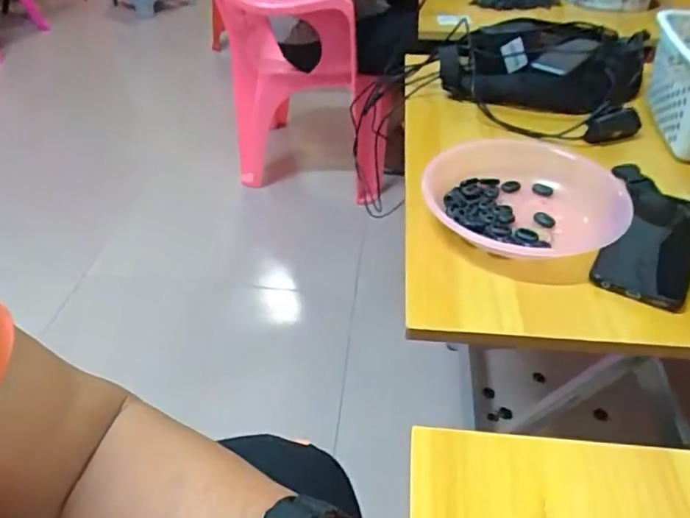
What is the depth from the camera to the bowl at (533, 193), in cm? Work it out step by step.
Edges: (424, 197), (631, 199)
Physical size across the line of sight ≈ 20.7 cm
Apparent size = √((631 − 424)² + (199 − 197)²) = 207 px
Focal length ≈ 580 px
Distance = focal length × physical size / apparent size = 580 × 20.7 / 207 = 58.0 cm
